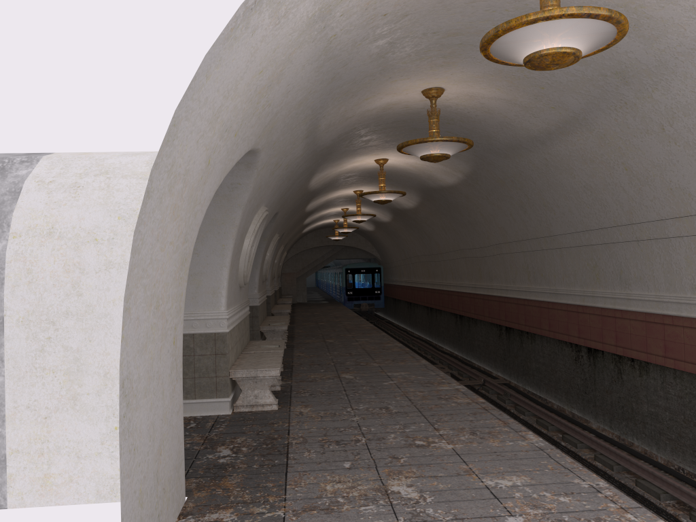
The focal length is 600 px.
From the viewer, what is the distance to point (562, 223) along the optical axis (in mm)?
10147

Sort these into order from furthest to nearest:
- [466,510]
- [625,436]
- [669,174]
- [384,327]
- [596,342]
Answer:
[384,327], [596,342], [625,436], [669,174], [466,510]

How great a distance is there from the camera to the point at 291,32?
398 cm

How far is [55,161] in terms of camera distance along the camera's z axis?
16.8ft

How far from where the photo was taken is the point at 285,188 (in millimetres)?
10116

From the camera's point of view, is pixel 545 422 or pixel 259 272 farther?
pixel 259 272

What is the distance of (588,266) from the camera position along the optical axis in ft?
31.9

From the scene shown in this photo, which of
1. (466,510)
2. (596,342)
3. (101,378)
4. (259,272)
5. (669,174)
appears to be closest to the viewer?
(466,510)

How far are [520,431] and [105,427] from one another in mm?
3871

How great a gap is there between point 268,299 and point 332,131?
36.9 ft

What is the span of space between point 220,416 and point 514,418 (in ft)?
20.0

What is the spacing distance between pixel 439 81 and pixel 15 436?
595 cm

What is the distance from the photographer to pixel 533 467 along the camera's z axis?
16.2ft

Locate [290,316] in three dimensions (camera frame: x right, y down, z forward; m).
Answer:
(-2.22, 2.14, 23.25)

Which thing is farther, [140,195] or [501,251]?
[501,251]

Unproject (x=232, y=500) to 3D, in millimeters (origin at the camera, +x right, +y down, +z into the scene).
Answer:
(-843, 1753, 4410)

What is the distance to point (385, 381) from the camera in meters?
8.95

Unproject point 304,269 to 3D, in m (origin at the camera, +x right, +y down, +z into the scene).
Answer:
(-2.39, 0.47, 33.41)

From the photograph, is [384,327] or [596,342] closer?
[596,342]

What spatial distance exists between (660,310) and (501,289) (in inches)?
240

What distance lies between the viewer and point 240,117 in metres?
4.34

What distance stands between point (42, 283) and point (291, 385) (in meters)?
4.92

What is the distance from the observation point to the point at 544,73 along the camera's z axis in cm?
689
